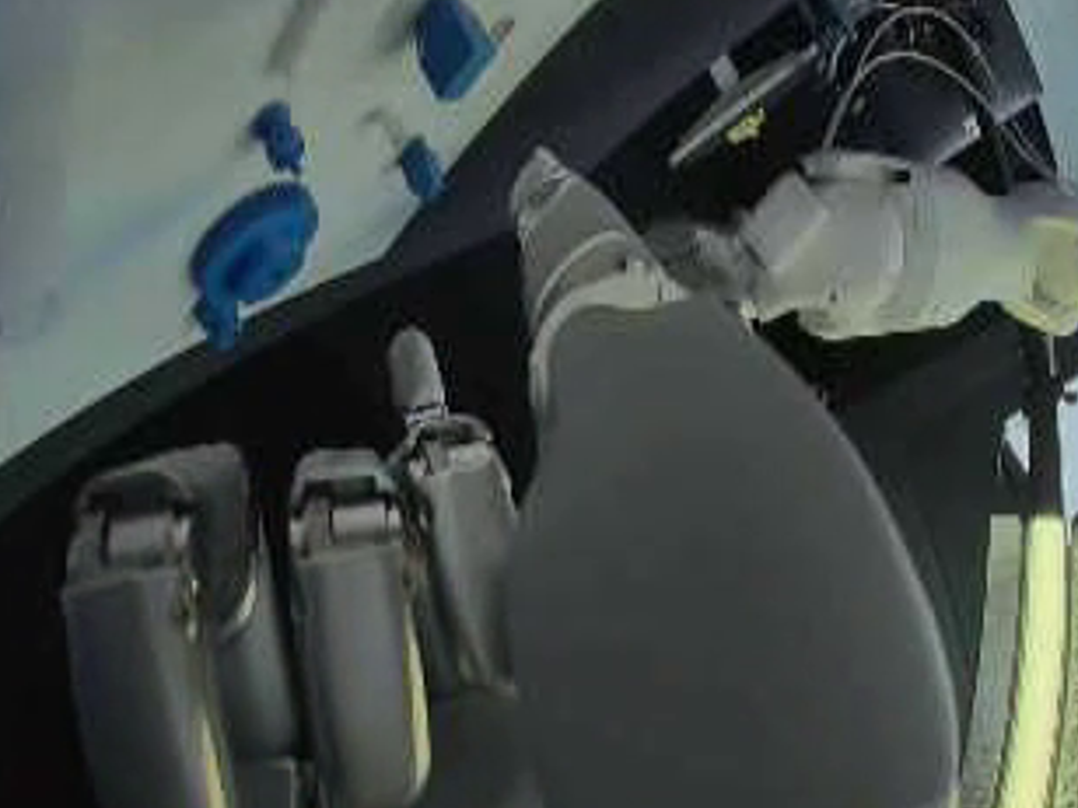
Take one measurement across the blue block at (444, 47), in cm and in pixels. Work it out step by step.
Actual size ≈ 2.3 cm
Edges: (421, 72), (475, 17)
Apparent size = √((475 − 421)² + (72 − 17)²) = 77 px
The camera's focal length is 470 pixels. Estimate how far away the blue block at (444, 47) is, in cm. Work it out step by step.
Distance = focal length × actual size ÷ apparent size = 470 × 2.3 ÷ 77 = 14.0 cm
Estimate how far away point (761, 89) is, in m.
1.260
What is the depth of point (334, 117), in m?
0.162
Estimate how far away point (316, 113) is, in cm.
15.2
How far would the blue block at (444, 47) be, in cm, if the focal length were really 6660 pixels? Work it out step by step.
Distance = focal length × actual size ÷ apparent size = 6660 × 2.3 ÷ 77 = 198.9 cm
